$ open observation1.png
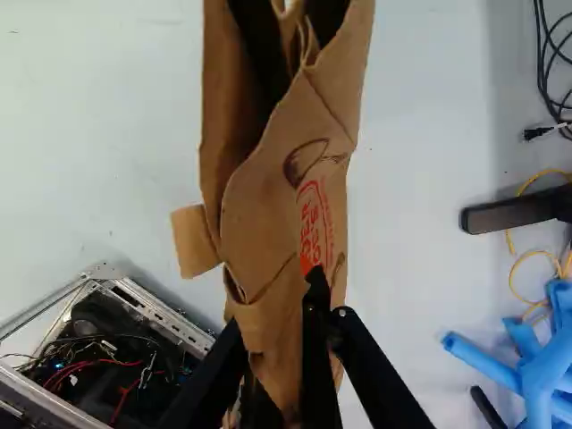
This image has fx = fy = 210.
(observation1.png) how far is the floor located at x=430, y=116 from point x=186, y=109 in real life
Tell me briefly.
It's about 542 millimetres.
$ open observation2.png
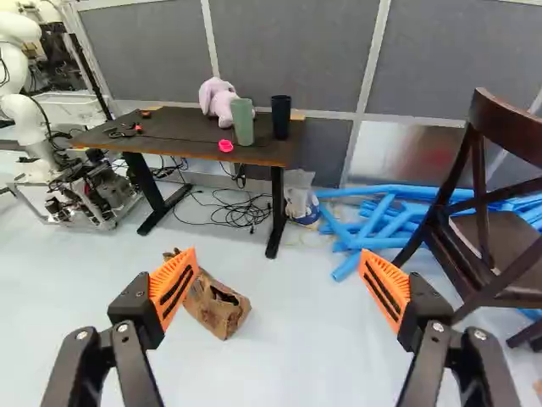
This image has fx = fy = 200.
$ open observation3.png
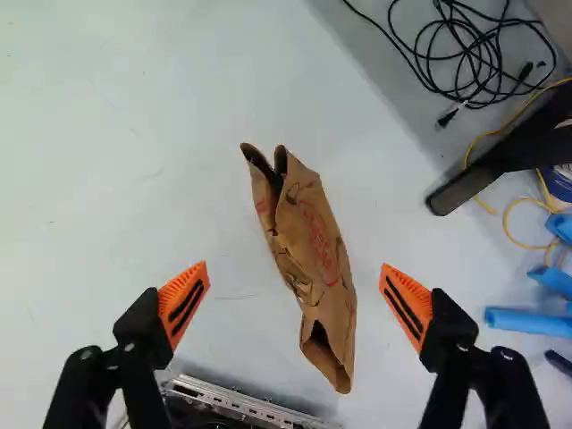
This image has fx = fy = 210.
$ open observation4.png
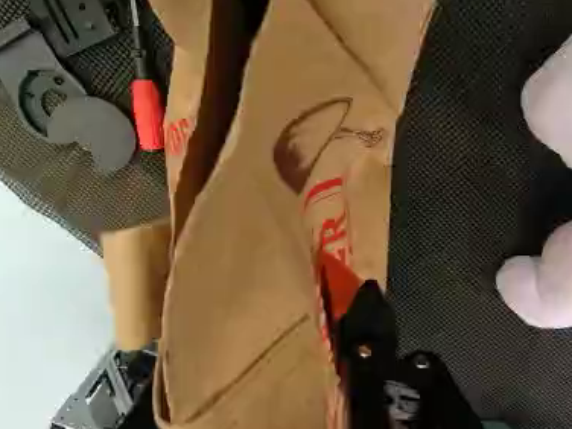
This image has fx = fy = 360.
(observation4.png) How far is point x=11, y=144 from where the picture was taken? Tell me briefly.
That's 379 millimetres.
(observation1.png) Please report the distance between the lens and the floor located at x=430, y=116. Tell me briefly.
475 millimetres.
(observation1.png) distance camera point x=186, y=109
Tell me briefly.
It's about 462 millimetres away.
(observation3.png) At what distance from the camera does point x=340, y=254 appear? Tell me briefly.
It's about 542 millimetres away.
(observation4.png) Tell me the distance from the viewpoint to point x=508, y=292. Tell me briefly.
Roughly 372 millimetres.
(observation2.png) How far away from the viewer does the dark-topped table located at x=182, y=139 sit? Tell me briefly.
About 935 millimetres.
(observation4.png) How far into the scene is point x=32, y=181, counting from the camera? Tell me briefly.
Maybe 391 millimetres.
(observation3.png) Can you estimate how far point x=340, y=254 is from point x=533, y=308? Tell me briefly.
It comes to 686 millimetres.
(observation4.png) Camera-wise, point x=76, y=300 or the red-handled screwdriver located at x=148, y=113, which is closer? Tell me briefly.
Going with the red-handled screwdriver located at x=148, y=113.
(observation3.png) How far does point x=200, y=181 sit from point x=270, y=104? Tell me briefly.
roughly 295 millimetres
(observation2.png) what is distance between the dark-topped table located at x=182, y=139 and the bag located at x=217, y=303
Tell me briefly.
Best guess: 733 millimetres.
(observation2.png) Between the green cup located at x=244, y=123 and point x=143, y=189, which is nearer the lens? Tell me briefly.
I'd say the green cup located at x=244, y=123.
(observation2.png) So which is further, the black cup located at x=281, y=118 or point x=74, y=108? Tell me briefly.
Point x=74, y=108 is the more distant one.
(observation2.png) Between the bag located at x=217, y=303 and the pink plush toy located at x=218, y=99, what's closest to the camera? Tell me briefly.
The bag, I think.
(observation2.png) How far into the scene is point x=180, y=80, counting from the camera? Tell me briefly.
Roughly 1261 millimetres from the viewpoint.
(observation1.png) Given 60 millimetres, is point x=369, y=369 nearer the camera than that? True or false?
False.
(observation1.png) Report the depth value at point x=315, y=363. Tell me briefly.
It's 97 millimetres away.
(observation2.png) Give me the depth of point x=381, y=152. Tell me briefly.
Point x=381, y=152 sits about 1293 millimetres away.
